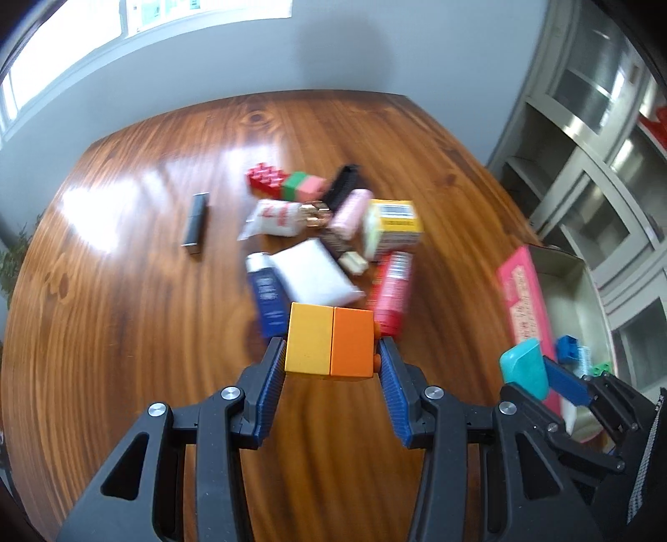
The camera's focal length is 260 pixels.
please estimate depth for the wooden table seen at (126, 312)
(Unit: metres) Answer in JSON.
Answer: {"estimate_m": 0.213}
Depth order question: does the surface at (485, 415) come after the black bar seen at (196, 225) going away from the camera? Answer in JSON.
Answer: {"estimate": false}
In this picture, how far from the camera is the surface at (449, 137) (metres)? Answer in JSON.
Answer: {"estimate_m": 0.477}
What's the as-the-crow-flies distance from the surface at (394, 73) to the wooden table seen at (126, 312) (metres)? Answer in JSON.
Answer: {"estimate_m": 0.886}
